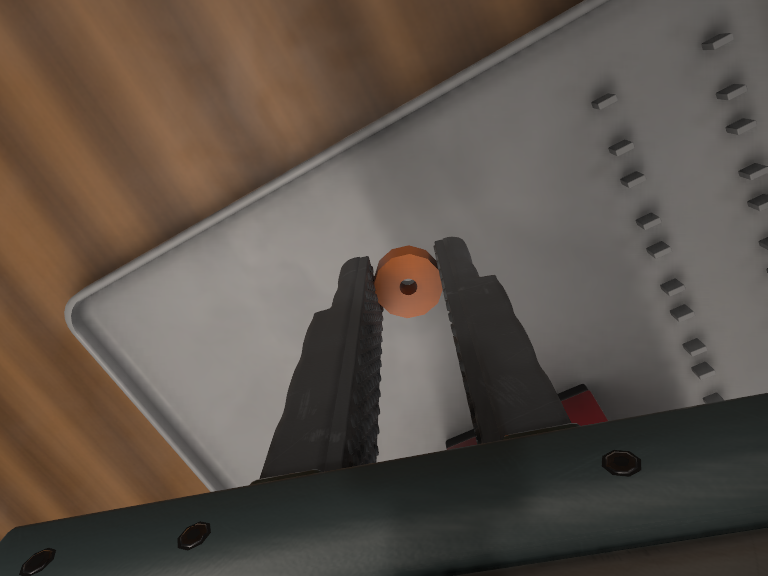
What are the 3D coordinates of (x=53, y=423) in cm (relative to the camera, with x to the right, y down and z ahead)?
(-19.3, 7.9, 30.8)

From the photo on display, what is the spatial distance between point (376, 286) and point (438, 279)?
0.076 ft

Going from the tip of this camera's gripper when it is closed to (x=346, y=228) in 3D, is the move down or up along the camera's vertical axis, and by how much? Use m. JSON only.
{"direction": "up", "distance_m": 0.024}

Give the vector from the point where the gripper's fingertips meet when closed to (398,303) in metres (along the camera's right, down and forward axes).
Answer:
(-0.004, 0.011, -0.008)

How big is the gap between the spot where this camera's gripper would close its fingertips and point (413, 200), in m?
0.055

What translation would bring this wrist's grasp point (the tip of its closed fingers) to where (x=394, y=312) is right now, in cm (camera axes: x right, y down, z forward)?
(-0.5, 1.4, -0.6)

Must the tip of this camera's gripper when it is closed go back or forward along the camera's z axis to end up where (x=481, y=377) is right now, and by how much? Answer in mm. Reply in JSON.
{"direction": "back", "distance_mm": 96}

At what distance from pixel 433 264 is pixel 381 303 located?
0.081 feet

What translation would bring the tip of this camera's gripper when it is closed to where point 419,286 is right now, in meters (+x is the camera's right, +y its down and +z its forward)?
(0.004, 0.004, -0.011)

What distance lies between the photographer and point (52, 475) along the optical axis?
1.063 feet

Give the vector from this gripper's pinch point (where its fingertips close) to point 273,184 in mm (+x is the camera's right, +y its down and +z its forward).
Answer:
(-58, -41, 27)

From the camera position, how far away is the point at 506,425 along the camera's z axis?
0.311 ft

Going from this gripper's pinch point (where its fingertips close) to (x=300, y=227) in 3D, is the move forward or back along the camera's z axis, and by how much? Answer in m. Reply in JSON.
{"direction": "forward", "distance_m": 0.047}

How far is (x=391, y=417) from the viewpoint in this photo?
0.298 metres

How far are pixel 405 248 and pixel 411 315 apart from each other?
0.026 m

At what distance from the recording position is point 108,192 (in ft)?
0.832

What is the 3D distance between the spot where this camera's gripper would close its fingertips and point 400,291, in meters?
0.012

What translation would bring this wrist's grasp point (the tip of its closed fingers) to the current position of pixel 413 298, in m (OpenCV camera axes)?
(0.002, 0.009, -0.009)

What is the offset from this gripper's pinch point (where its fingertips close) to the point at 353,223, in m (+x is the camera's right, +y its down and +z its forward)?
(-0.024, -0.026, 0.045)

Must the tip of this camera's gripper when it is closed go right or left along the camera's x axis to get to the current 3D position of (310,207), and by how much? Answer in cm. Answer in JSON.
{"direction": "left", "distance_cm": 4.4}
